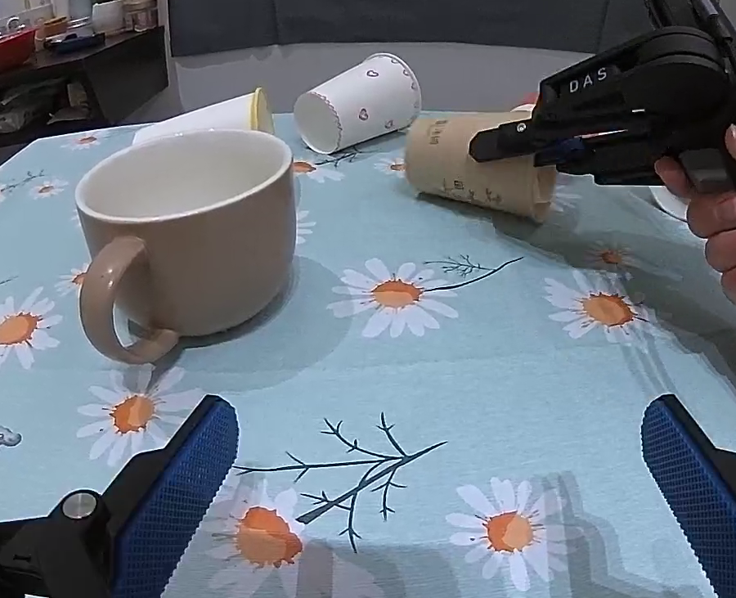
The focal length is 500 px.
Query: Are the camera and pixel (370, 314) separated by more than 37 cm?
Result: nope
Query: Is the daisy tablecloth near (439, 365) farther from the camera than the beige mug near (194, 234), or is it the other way around?
Result: the daisy tablecloth
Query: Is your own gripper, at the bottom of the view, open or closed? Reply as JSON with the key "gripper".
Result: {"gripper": "open"}
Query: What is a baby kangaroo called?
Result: A joey
Query: Measure the straight-line distance from pixel (348, 286) to the beige mug near (194, 234).
Result: 9.6 cm
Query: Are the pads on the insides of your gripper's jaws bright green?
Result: No, they're blue.
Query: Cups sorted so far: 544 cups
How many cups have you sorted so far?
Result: I have sorted 544 cups so far.
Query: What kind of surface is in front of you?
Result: It is a table covered with a light blue cloth printed with flowers.
